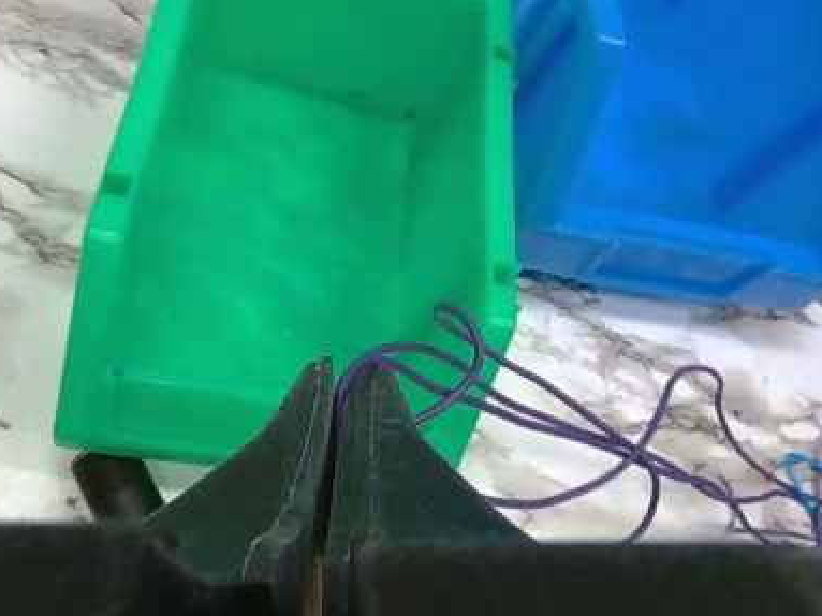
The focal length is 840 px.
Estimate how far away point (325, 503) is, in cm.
8.9
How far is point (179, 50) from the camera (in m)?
0.25
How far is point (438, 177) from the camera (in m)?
0.31
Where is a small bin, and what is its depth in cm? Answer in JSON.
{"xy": [307, 177], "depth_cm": 33.6}
